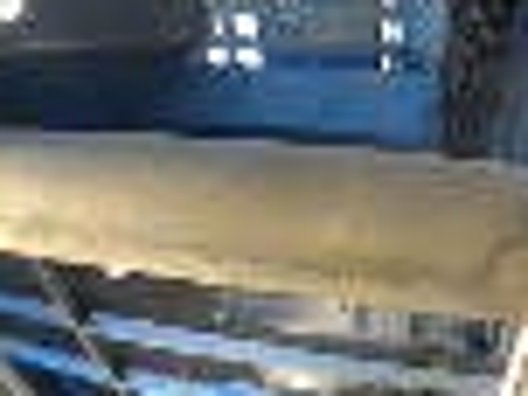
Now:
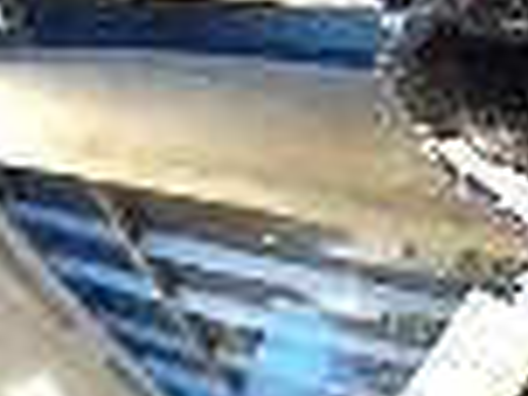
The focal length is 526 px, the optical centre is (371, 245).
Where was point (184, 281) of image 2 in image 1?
[132, 362]
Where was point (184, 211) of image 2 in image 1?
[129, 291]
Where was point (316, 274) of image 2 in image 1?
[266, 351]
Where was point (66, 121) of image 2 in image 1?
[11, 198]
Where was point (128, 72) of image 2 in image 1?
[70, 152]
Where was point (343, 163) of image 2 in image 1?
[283, 235]
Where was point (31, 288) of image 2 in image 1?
out of view
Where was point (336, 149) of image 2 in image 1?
[276, 220]
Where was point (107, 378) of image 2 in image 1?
out of view
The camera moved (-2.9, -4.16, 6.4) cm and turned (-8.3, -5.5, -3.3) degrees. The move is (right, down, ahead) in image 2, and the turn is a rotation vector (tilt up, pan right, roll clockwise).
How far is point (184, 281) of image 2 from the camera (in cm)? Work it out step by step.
Match in image 1: (132, 362)
Lens distortion: too large to triangulate
Depth by eye ~ 430.4 cm
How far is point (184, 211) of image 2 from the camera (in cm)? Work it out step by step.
Match in image 1: (129, 291)
Lens distortion: too large to triangulate
Depth by eye ~ 369.0 cm
